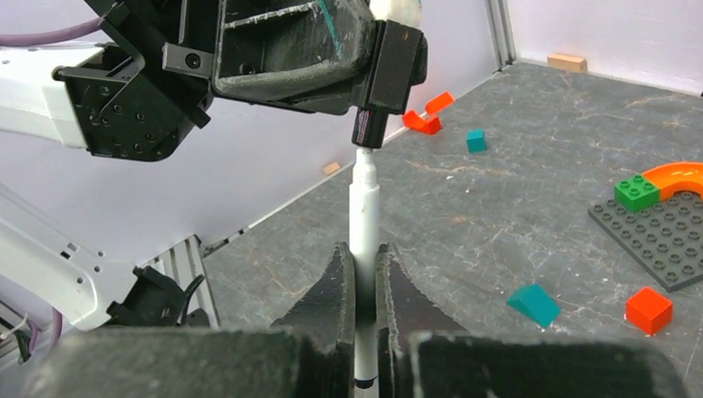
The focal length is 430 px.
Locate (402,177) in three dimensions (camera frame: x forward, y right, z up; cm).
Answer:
(68.2, 8.1, 3.3)

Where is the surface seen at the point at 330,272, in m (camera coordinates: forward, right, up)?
(0.115, -0.005, -0.019)

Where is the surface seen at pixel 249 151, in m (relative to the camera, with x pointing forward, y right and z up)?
(0.774, -0.178, 0.083)

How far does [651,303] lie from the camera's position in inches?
13.83

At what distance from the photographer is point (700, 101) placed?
1.809 feet

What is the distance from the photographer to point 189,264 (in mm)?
724

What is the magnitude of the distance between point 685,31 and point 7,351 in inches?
44.36

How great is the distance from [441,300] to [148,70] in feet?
1.169

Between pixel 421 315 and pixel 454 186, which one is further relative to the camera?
pixel 454 186

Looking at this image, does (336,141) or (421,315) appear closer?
(421,315)

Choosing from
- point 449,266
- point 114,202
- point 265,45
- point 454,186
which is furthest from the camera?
point 114,202

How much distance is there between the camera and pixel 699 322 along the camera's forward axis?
34.8 cm

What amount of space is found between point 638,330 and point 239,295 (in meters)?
0.479

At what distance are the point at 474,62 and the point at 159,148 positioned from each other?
758mm

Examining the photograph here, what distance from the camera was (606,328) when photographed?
37.6cm

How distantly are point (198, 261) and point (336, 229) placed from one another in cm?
24.8

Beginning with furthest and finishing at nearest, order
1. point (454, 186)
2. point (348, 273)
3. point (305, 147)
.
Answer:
1. point (305, 147)
2. point (454, 186)
3. point (348, 273)

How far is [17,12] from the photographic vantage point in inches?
22.49

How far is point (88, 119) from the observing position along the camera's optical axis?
0.276 m

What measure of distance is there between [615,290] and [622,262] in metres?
0.036

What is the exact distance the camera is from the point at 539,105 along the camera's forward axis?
69.1 centimetres

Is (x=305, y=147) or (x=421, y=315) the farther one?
(x=305, y=147)

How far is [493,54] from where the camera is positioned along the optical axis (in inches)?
35.54
